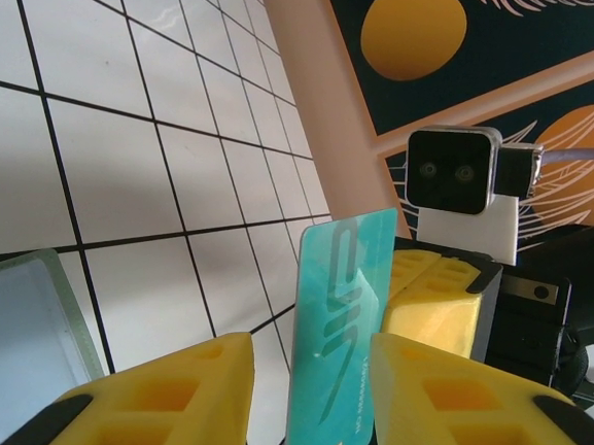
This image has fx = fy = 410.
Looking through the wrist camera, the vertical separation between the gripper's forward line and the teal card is 1.0 centimeters up.
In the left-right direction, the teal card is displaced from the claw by 0.9 centimeters to the right.
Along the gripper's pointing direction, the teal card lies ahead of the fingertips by 2.1 centimeters.
